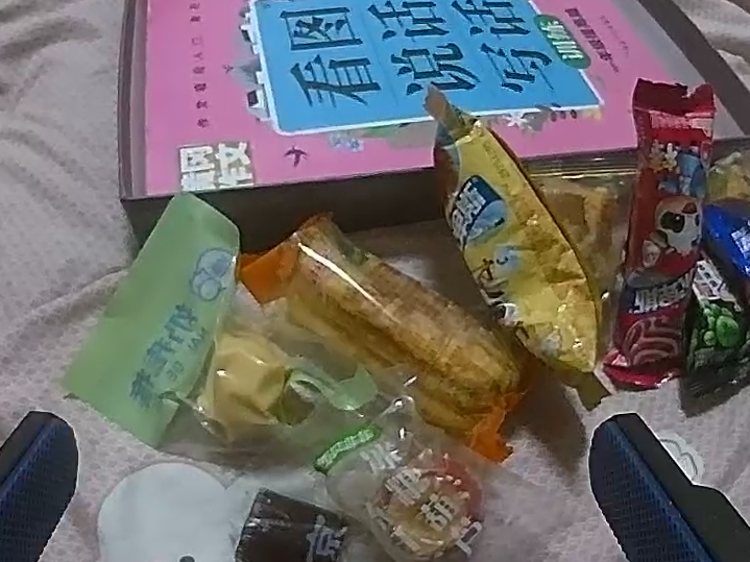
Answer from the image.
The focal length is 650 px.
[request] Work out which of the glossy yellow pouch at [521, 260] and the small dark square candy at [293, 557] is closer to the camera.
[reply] small dark square candy
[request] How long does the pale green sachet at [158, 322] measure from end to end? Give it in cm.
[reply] 7.8
